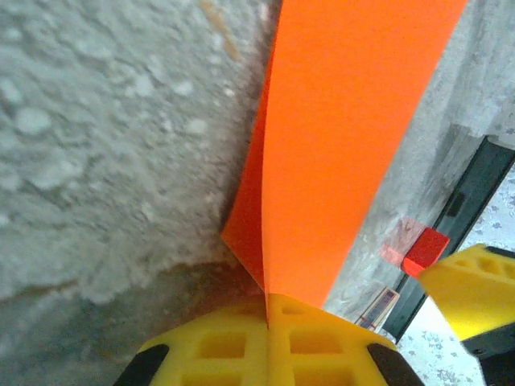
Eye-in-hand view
Question: I'm aiming for the thin bright orange paper sheet at (352, 66): left or right from here?
Answer: Right.

Question: Would the gripper still be short of the thin bright orange paper sheet at (352, 66) after advancing 0.9 centimeters in the direction it points?
Answer: Yep.

